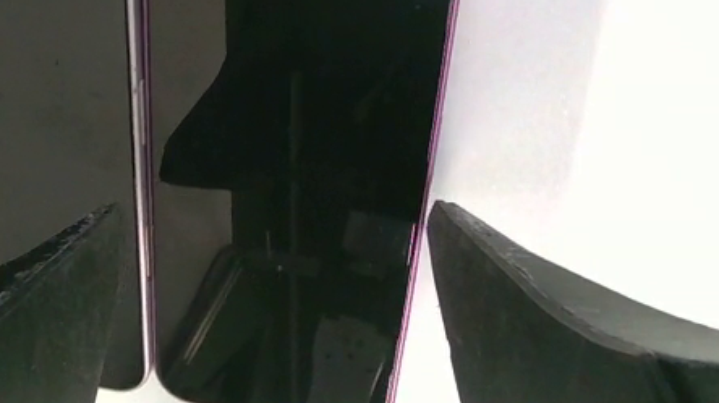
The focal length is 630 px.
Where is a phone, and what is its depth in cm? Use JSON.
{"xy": [298, 12], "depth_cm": 14.5}
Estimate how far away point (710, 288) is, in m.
0.157
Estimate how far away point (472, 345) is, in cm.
11.9
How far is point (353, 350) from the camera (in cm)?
17.9
